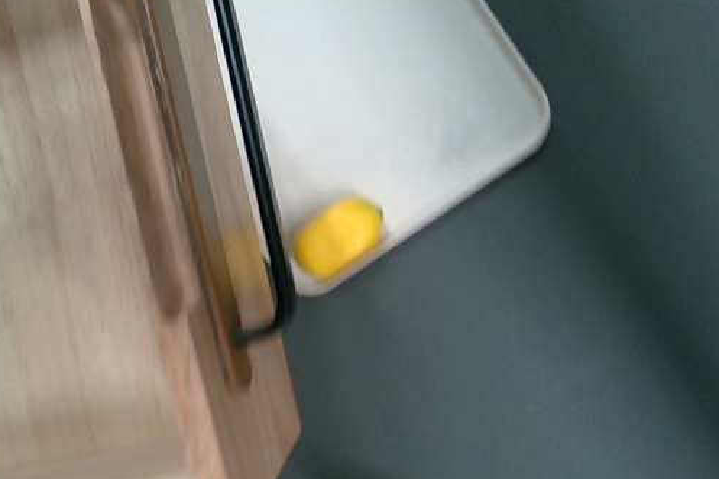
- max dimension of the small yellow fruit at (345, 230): 80 millimeters
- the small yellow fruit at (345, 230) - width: 49 millimeters
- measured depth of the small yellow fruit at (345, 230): 450 millimeters
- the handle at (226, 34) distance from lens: 229 millimeters
